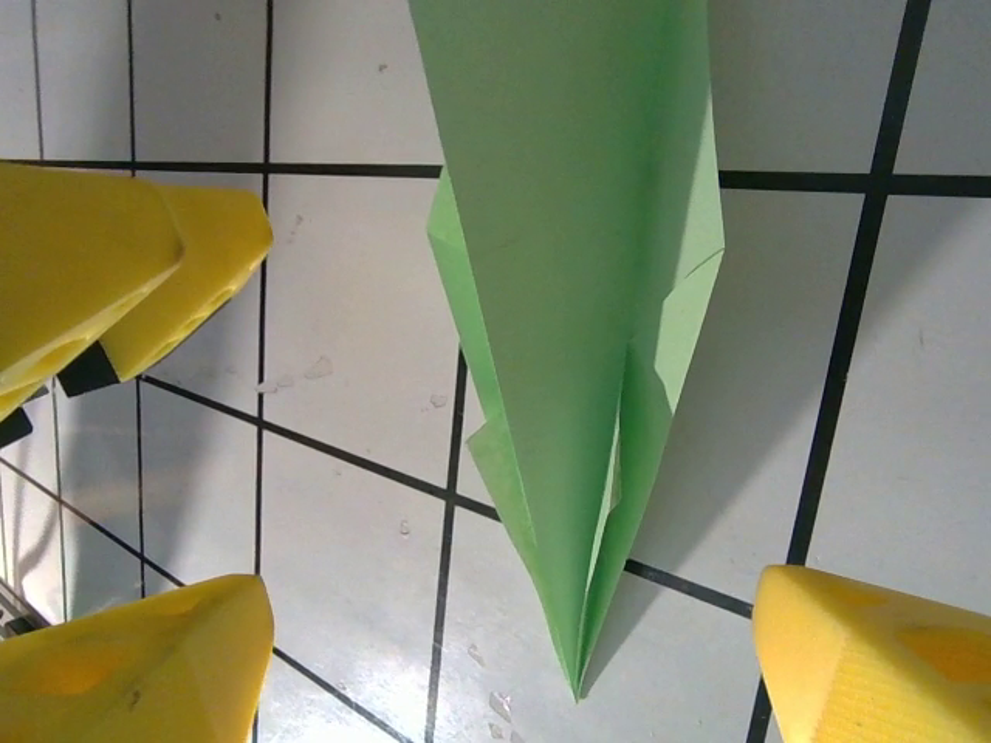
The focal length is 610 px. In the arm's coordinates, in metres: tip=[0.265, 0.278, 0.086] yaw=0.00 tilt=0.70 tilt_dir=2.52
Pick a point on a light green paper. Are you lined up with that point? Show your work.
Light green paper: pixel (579, 239)
Where the gripper would land if lowered vertically: (675, 492)
Error right in the picture ≈ -0.009 m
Error up in the picture ≈ 0.061 m
Picture right, in the arm's axes = (cos(yaw), sin(yaw)) = (cos(0.00), sin(0.00)) = (1.000, 0.000)
Picture up, in the arm's axes = (-sin(yaw), cos(yaw)) = (0.000, 1.000)
Move = error right × picture right + error up × picture up = -0.009 × (1.000, 0.000) + 0.061 × (0.000, 1.000) = (-0.009, 0.061) m
Goal = tip + move = (0.265, 0.278) + (-0.009, 0.061) = (0.256, 0.339) m
Distance to move = √((-0.009)² + 0.061²) = 0.062 m
Lined up (within 0.02 m)? 0.062 ≥ 0.02, so no
